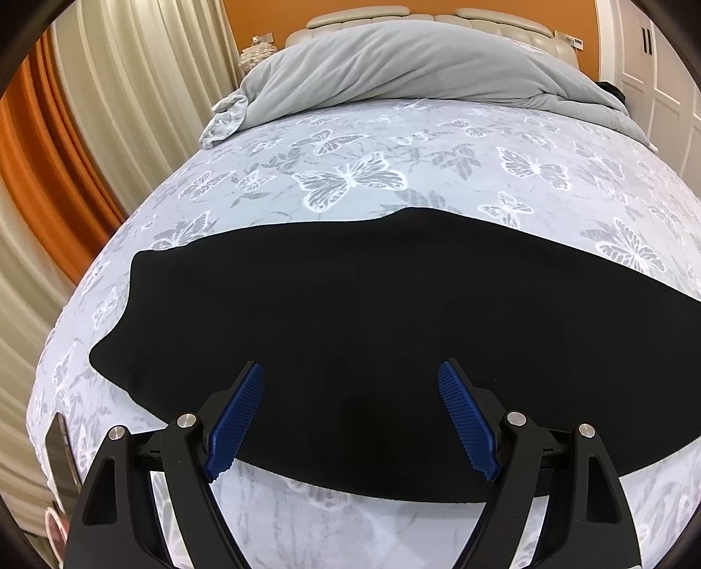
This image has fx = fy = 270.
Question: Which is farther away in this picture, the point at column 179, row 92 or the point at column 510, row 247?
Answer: The point at column 179, row 92

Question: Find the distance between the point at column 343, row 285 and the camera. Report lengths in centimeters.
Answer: 20.9 cm

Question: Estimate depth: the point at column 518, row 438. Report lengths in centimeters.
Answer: 6.1 cm

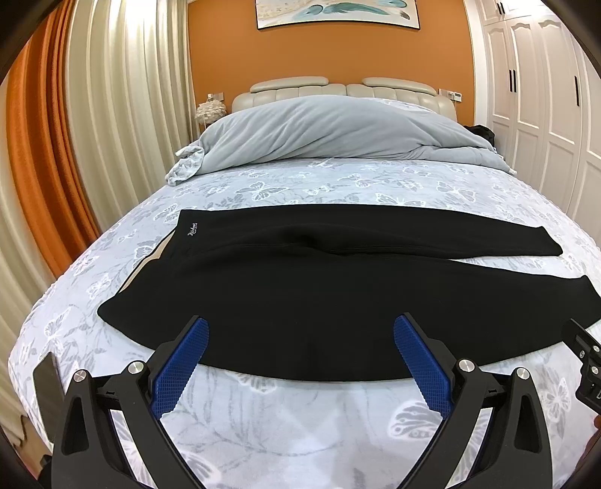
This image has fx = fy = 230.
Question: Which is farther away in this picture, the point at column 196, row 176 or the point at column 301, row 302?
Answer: The point at column 196, row 176

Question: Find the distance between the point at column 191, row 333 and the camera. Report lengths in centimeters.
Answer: 9.3 cm

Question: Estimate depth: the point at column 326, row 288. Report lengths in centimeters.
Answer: 29.2 cm

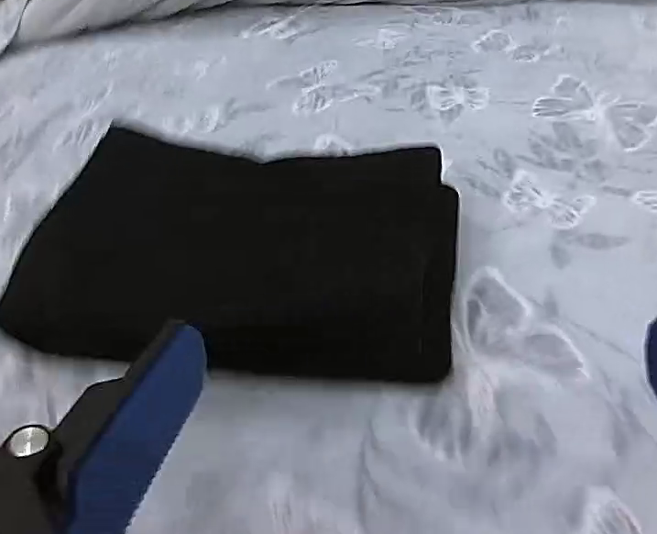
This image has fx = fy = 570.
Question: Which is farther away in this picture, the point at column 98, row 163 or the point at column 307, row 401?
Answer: The point at column 98, row 163

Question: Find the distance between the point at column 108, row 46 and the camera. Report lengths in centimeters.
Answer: 81.6 cm

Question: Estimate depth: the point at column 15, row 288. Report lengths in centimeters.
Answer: 34.2 cm

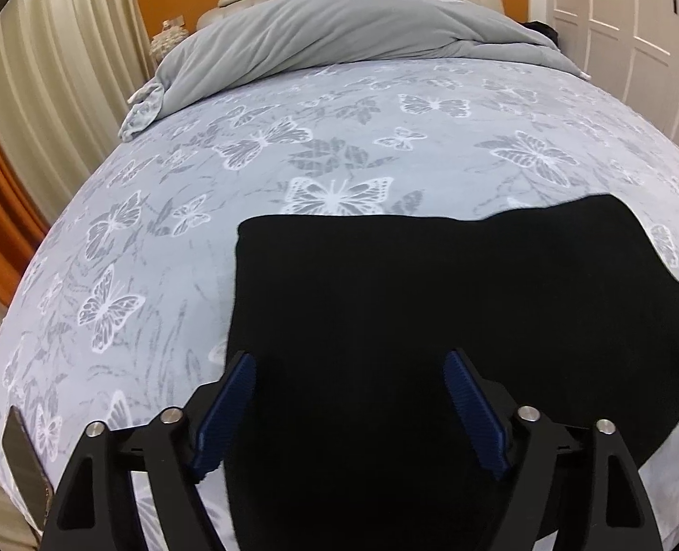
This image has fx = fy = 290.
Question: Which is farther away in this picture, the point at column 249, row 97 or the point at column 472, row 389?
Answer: The point at column 249, row 97

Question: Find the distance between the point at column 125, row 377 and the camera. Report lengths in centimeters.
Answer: 19.0 cm

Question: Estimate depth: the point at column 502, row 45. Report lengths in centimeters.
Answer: 70.4 cm

